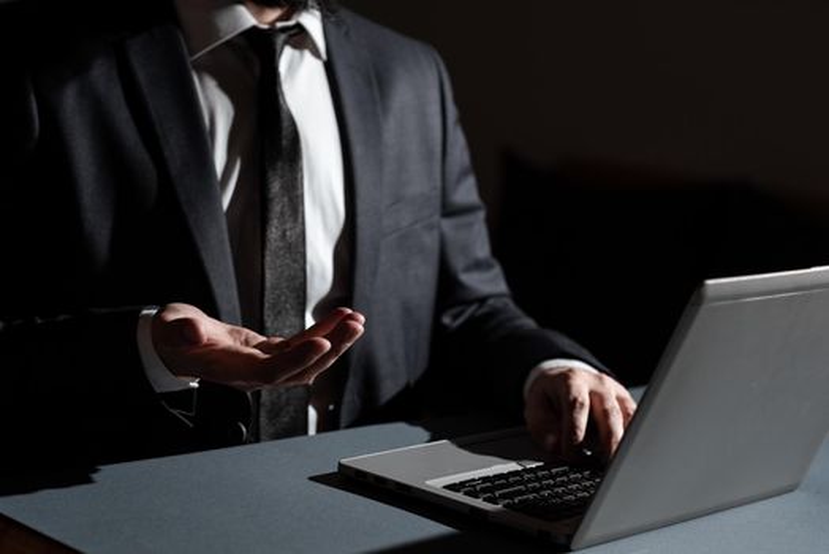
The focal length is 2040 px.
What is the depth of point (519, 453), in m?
2.126
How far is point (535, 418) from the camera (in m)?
2.199
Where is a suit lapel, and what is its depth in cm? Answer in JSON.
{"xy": [358, 147], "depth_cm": 256.1}
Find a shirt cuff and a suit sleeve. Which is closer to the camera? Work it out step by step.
Shirt cuff: pixel (155, 361), depth ~ 213.5 cm
Suit sleeve: pixel (483, 285), depth ~ 266.6 cm
Comparison: 213.5 < 266.6
Answer: shirt cuff
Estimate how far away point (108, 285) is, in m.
2.397
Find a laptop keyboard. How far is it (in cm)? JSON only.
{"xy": [535, 489], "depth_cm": 198.2}
